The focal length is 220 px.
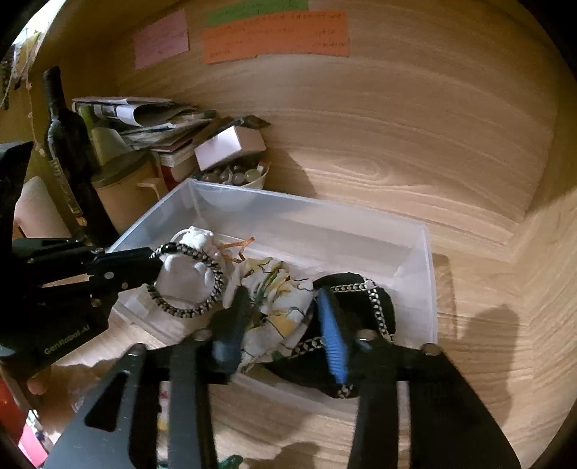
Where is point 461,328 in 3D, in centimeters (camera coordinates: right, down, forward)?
(18.5, 9.3, 15.9)

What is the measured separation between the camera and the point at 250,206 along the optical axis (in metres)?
0.220

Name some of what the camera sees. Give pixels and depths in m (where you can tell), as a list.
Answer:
- clear plastic bin [429,274]
- flowered cloth [274,299]: 0.126 m

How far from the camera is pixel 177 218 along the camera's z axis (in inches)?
8.84

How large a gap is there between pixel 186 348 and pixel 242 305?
1.49 inches

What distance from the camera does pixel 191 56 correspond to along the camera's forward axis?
232mm

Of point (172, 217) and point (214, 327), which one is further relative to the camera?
point (172, 217)

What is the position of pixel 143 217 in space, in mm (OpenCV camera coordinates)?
(-134, -19, 183)

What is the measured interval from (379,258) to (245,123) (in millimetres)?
222

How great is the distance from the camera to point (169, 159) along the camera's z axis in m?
0.248

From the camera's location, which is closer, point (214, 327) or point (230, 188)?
point (214, 327)

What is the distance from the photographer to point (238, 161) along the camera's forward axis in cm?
27.1

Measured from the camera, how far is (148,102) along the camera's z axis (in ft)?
0.659

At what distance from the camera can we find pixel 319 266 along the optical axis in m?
0.231

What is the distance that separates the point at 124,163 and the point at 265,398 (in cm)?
29.2

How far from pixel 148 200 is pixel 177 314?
0.546 feet

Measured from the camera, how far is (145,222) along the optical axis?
0.184 meters
